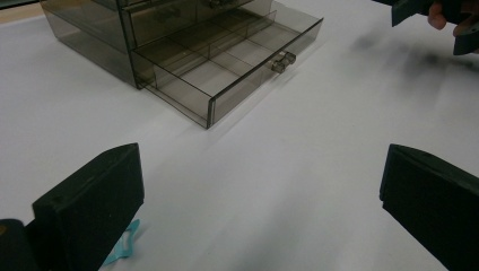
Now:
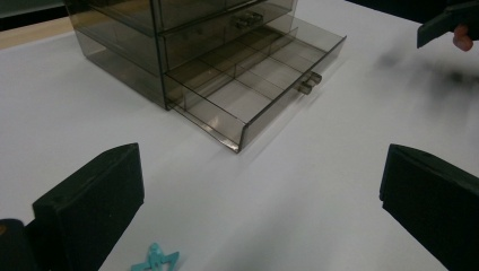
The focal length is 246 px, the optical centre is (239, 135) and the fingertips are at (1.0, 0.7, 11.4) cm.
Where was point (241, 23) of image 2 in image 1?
[213, 2]
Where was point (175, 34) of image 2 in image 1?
[141, 9]
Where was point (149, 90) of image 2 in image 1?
[121, 70]
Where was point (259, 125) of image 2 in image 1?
[230, 103]
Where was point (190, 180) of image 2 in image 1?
[158, 154]
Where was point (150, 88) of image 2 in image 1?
[121, 68]
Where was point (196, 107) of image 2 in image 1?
[168, 86]
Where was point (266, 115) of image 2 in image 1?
[235, 91]
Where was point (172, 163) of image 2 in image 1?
[141, 139]
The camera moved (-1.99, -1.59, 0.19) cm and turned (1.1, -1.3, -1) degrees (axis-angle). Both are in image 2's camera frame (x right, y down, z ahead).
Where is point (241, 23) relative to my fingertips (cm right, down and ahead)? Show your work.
Same point in image 1: (213, 2)
Lens distortion: small
Corrected for the turn = (213, 2) rotated by (-1.1, 1.3, 1) degrees = (221, 8)
Parallax in x = 221 - 241 = -20 px
Pixels from centre = 221 - 239 = -18 px
Depth = (focal length × move right - pixels from centre × move ahead) / parallax = (246 × (-1.99) - (-18) × 0.19) / (-20) = (-489.54 - (-3.42)) / (-20) = -486.12 / (-20) = 24.3 cm
Right of the camera = (x - centre x) × depth / focal length = (241 - 239) × 24.3 / 246 = 0.2 cm
Down from the camera = (y - centre y) × depth / focal length = (23 - 135) × 24.3 / 246 = -11.1 cm
From the fingertips = (right, down, depth) - fingertips = (0.2, -11.1, 24.3) - (1.0, 0.7, 11.4) = (-0.8, -11.8, 12.9) cm
Would closing now pinch that exact spot? no
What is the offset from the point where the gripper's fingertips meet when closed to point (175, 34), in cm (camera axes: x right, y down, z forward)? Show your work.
Same point in image 1: (141, 9)
Lens distortion: small
Corrected for the turn = (141, 9) rotated by (-1.1, 1.3, 1) degrees = (150, 14)
Parallax in x = 150 - 175 = -25 px
Pixels from centre = 150 - 239 = -89 px
Depth = (focal length × move right - pixels from centre × move ahead) / parallax = (246 × (-1.99) - (-89) × 0.19) / (-25) = (-489.54 - (-16.91)) / (-25) = -472.63 / (-25) = 18.9 cm
Right of the camera = (x - centre x) × depth / focal length = (175 - 239) × 18.9 / 246 = -4.9 cm
Down from the camera = (y - centre y) × depth / focal length = (34 - 135) × 18.9 / 246 = -7.8 cm
From the fingertips = (right, down, depth) - fingertips = (-4.9, -7.8, 18.9) - (1.0, 0.7, 11.4) = (-5.9, -8.5, 7.5) cm
Would closing now pinch that exact spot? no
